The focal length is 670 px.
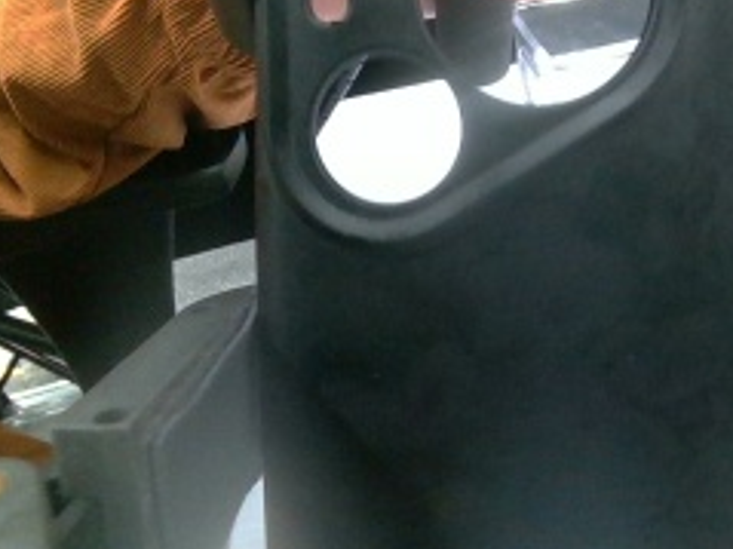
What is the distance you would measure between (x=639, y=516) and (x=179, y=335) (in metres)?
0.06

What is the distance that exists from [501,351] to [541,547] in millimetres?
26

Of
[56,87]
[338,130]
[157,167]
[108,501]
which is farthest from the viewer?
[338,130]

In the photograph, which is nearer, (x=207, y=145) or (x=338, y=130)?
(x=207, y=145)

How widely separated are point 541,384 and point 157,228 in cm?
37.6

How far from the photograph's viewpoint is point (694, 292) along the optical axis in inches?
2.80

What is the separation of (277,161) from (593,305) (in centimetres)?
3.8

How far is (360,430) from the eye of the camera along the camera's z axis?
0.264ft

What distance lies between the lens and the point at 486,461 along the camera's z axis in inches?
3.07

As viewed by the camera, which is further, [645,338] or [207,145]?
[207,145]

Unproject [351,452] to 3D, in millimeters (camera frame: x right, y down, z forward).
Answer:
(-2, 21, 81)

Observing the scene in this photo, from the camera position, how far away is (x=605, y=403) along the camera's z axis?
7.4 centimetres

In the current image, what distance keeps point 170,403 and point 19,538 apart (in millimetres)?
16

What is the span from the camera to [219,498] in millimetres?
78

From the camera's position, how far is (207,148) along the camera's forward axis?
0.37 meters

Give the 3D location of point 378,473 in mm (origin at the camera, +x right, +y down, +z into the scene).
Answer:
(2, 24, 81)

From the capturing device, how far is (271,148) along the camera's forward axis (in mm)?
76

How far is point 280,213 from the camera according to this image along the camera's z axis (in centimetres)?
7.7

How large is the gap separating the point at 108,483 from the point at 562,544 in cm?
5.1

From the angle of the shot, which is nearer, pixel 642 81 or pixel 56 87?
pixel 642 81

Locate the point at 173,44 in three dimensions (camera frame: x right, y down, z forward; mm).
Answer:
(-75, -91, 281)

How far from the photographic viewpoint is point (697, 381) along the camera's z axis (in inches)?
2.87

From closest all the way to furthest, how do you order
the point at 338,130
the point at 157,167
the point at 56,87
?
1. the point at 56,87
2. the point at 157,167
3. the point at 338,130
